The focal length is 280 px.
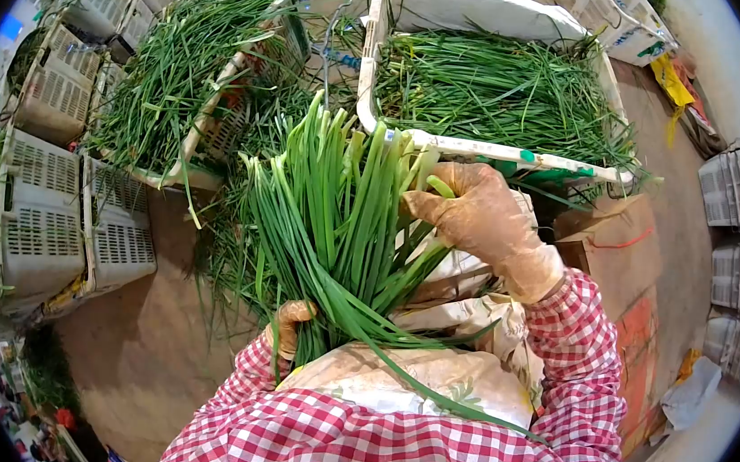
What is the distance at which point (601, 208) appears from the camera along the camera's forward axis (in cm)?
60.9

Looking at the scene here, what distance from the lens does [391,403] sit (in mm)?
195

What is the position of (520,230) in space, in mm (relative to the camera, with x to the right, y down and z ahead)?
(110, 0, 180)

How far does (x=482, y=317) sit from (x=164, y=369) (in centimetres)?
113.8

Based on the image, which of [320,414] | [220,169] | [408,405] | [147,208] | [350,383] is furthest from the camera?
[147,208]

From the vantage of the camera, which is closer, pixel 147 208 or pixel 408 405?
pixel 408 405

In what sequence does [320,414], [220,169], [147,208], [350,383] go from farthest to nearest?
[147,208], [220,169], [350,383], [320,414]

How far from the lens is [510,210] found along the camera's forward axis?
185 mm

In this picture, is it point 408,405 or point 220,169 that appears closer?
point 408,405

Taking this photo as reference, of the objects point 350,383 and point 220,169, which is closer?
point 350,383

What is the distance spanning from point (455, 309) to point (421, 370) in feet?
0.545

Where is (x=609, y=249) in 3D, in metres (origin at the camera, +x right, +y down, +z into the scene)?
(0.587, 0.050, 0.483)

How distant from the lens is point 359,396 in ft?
0.661

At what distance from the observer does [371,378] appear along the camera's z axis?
21.5 centimetres

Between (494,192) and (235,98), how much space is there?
0.647 m

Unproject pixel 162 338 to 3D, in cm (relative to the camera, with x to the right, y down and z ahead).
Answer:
(-75.6, 39.9, 73.4)

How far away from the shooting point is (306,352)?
300 mm

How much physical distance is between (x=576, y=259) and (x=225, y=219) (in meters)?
0.963

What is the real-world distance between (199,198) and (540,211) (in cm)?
100.2

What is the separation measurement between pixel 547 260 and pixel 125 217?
3.656 ft

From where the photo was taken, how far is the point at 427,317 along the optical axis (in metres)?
0.363

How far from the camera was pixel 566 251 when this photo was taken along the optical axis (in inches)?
21.88

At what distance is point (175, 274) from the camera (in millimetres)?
795
